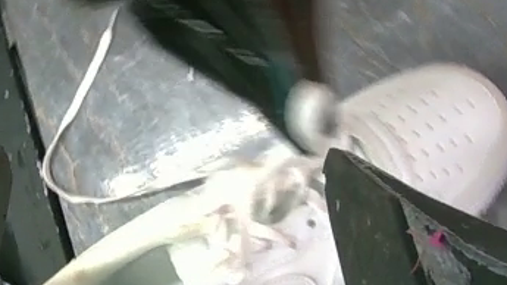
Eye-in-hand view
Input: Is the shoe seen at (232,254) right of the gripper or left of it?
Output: right
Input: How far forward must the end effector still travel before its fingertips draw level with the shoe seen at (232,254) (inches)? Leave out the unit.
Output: 1.5
